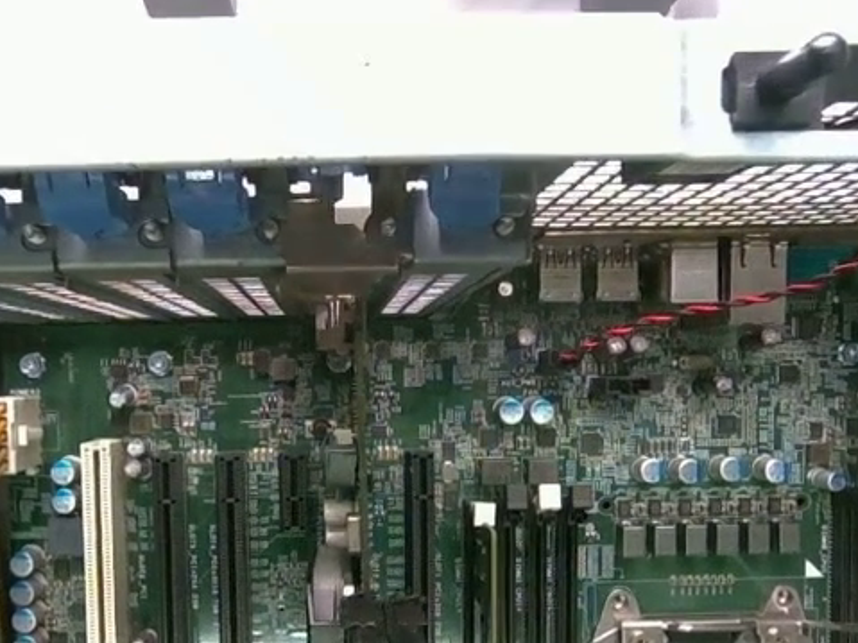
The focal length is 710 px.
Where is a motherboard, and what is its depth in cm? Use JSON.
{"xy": [604, 507], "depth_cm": 23.4}
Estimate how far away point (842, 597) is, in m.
0.235
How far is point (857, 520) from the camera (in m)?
0.233
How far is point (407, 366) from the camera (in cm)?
23.3
